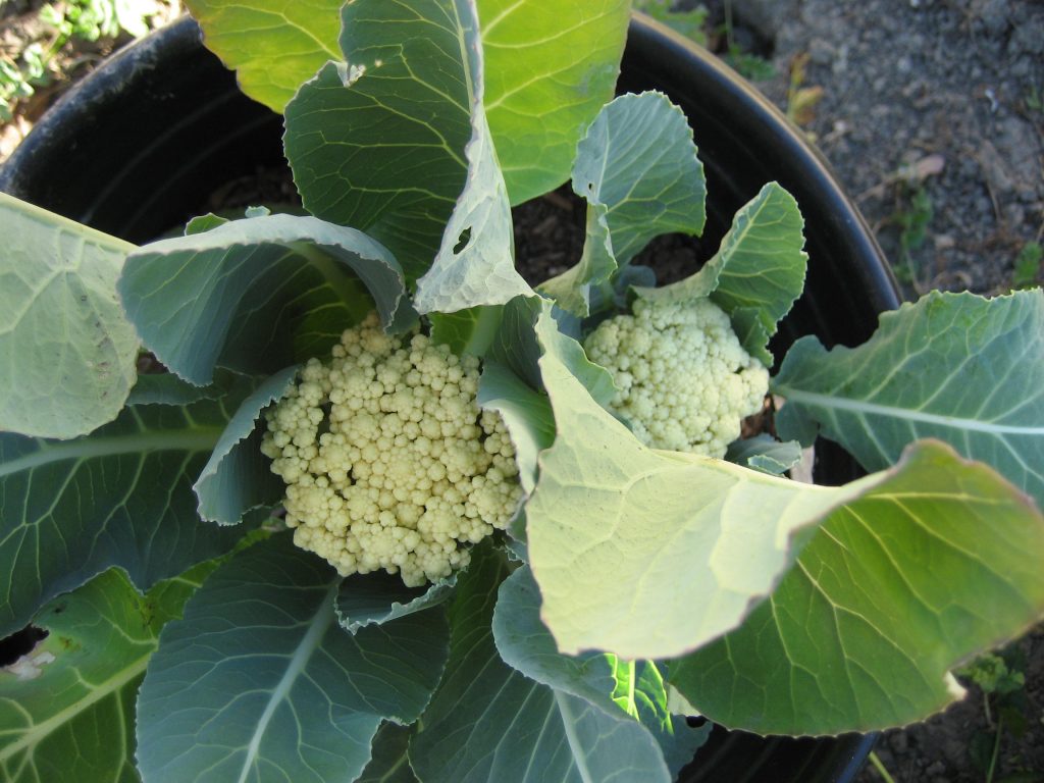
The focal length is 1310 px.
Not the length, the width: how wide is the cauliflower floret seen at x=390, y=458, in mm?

~113 millimetres.

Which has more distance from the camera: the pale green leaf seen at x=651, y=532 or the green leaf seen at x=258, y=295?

The green leaf.

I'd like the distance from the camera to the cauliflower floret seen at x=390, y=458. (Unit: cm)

~58.3 centimetres.

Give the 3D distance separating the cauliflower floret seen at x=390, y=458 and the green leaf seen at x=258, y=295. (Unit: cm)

~9.3 centimetres.

